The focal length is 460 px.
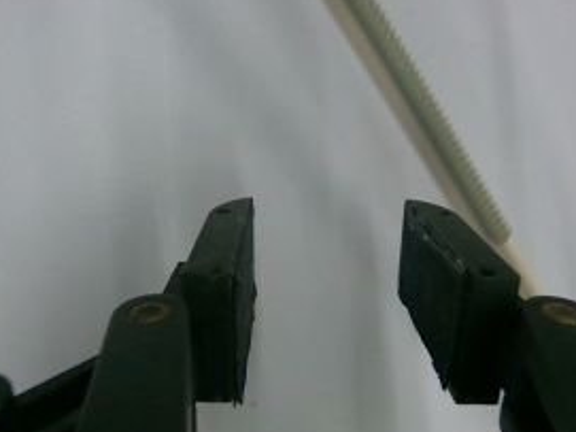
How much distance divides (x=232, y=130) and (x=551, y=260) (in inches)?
5.61

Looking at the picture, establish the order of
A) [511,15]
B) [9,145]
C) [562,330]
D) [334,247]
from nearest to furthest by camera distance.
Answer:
[562,330], [9,145], [334,247], [511,15]

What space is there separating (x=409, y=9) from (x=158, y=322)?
15.1 centimetres

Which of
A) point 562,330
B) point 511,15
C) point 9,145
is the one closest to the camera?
point 562,330

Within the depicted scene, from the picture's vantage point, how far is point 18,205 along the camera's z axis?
0.115 m

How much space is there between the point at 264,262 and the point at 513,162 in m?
0.114

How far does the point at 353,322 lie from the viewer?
15.0 centimetres

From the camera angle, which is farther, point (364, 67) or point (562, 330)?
point (364, 67)

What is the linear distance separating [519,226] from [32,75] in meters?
0.176

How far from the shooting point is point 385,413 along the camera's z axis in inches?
6.00

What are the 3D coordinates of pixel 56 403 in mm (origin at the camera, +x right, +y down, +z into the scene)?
(-32, 26, 63)

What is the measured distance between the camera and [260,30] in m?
0.145

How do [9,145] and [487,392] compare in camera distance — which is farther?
[9,145]

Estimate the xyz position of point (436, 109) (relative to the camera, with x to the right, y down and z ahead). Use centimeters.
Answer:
(5.4, -3.9, 16.8)

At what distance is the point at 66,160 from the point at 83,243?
0.022m

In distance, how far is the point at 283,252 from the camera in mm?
142

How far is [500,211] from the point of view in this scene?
0.587 ft

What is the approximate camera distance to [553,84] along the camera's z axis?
0.199 m

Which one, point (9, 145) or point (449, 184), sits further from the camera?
point (449, 184)

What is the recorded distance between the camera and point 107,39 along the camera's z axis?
0.414 feet

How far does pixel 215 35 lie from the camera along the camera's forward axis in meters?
0.139

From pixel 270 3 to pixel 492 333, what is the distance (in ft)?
0.393

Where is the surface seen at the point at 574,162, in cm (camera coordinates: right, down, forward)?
(12.6, -2.3, 20.1)
